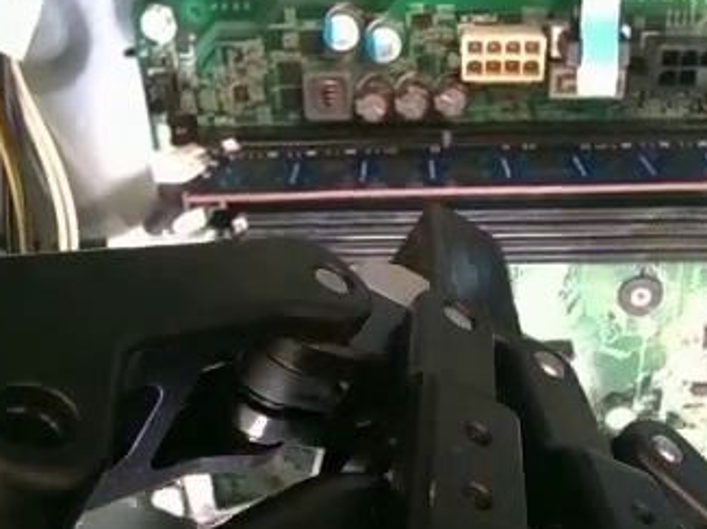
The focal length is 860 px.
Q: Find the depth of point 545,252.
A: The picture puts point 545,252 at a depth of 21.5 centimeters.
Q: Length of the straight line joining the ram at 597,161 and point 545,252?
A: The vector from the ram at 597,161 to point 545,252 has a length of 3.6 centimeters.
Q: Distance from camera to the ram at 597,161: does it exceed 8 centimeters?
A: yes
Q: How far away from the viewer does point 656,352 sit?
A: The camera is separated from point 656,352 by 23.2 centimeters.
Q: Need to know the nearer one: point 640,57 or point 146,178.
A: Between point 640,57 and point 146,178, the lens is nearest to point 640,57.
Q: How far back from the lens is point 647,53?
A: Seen from the camera, point 647,53 lies at a depth of 19.4 centimeters.
